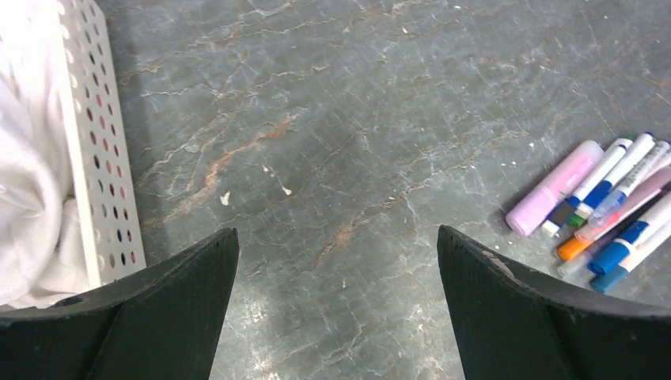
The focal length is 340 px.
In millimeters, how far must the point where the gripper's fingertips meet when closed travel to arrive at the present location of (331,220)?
126

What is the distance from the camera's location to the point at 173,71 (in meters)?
0.269

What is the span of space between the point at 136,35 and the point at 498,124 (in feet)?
1.030

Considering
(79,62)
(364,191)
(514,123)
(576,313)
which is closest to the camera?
(576,313)

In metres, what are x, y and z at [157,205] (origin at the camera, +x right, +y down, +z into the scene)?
(-0.138, 0.011, 0.256)

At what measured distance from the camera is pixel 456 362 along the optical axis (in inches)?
10.86

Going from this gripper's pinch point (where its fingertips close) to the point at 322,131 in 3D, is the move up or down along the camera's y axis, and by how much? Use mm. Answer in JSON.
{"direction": "up", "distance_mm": 67}

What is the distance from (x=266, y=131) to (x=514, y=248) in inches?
9.19

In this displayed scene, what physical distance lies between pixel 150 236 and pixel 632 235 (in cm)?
39.2

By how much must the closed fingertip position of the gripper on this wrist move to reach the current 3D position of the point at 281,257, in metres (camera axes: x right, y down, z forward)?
(-0.044, 0.033, 0.116)

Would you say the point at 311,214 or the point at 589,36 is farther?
the point at 589,36

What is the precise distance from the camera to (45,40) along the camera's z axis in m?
0.187

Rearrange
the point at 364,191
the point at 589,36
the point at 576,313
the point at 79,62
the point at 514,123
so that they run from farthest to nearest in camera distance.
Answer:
the point at 589,36 → the point at 514,123 → the point at 364,191 → the point at 79,62 → the point at 576,313

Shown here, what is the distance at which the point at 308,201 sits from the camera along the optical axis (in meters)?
0.274

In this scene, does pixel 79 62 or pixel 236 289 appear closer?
pixel 79 62

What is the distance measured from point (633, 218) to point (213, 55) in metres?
0.396

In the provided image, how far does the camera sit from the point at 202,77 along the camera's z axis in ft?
0.894

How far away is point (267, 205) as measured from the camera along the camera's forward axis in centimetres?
26.8

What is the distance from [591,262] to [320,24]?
0.309m

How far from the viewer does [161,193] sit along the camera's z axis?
25.7cm

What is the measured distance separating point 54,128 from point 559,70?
398 millimetres

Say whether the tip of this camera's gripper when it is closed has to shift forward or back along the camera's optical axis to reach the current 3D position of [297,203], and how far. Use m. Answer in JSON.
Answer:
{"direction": "forward", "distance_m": 0.123}

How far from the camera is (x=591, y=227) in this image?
0.959ft

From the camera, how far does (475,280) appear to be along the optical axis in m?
0.106

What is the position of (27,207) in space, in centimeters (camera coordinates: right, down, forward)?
(-14.2, 0.7, 15.4)

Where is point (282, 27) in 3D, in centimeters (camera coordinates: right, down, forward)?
(-4.9, -13.8, 28.8)

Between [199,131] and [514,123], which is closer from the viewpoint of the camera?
[199,131]
